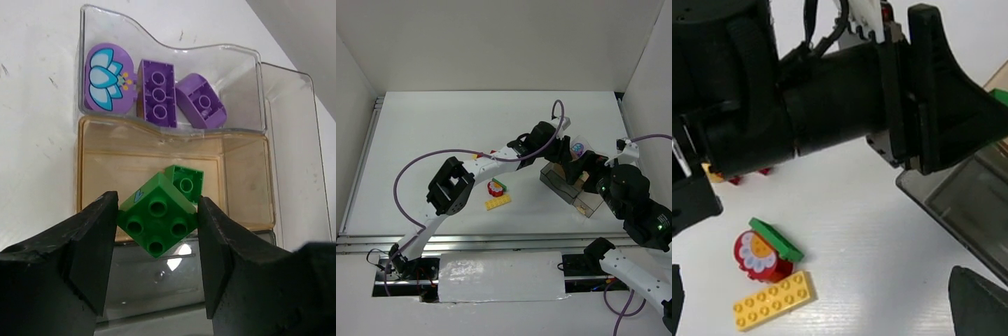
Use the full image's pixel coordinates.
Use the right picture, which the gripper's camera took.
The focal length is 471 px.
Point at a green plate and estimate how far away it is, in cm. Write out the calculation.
Pixel: (776, 239)
Opposite edges: (751, 219), (799, 262)
Span in the image = sqrt((799 - 751)^2 + (262 - 219)^2) = 64 px
True span ≈ 7.0 cm
Distance from the camera = focal length * true span / span in the image = 471 * 7.0 / 64 = 51.5 cm
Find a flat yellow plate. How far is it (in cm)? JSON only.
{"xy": [775, 299], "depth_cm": 49.3}
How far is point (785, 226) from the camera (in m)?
0.524
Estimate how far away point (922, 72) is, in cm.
26.7
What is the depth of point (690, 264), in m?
0.572
